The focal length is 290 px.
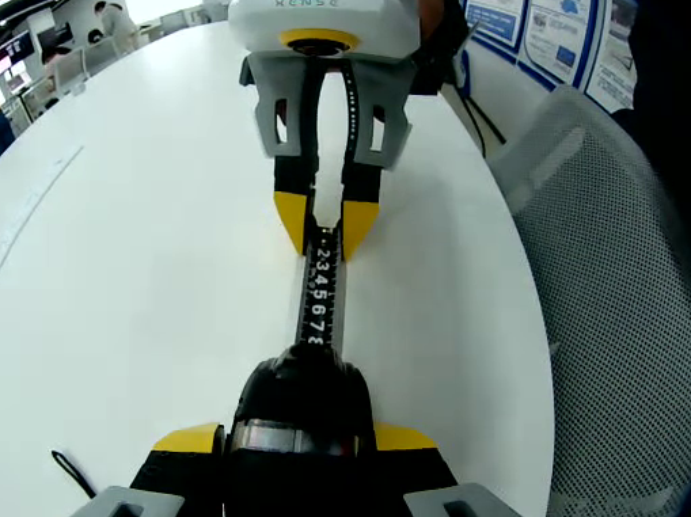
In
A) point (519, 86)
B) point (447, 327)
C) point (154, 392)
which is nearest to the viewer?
point (154, 392)

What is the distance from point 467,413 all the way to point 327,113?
0.343 m

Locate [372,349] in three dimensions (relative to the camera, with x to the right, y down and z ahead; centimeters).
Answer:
(1.7, 5.4, 16.6)

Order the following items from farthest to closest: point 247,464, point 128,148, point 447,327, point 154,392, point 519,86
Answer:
1. point 519,86
2. point 128,148
3. point 447,327
4. point 154,392
5. point 247,464

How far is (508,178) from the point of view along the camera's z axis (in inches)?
11.63

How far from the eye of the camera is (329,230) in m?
0.203

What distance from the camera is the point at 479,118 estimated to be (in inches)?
93.59

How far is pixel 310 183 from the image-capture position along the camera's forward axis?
17.0cm

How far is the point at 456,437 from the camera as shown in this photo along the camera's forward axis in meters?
0.138

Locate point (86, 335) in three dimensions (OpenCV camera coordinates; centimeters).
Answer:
(-18.9, 5.3, 14.3)

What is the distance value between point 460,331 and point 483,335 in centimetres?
1.9

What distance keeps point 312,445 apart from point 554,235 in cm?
27.6

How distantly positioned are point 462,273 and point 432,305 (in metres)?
0.041

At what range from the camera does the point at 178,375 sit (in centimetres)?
14.1

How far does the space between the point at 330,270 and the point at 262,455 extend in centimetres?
13.0

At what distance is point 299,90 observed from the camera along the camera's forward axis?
14.3 centimetres

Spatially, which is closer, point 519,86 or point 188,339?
point 188,339

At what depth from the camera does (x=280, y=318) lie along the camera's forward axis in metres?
0.171

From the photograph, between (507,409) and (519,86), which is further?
(519,86)

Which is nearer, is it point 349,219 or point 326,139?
point 349,219

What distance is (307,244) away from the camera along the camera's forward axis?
0.195 m

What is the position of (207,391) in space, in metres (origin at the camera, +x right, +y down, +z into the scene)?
(-0.078, 0.076, 0.139)

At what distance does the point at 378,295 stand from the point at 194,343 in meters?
0.121
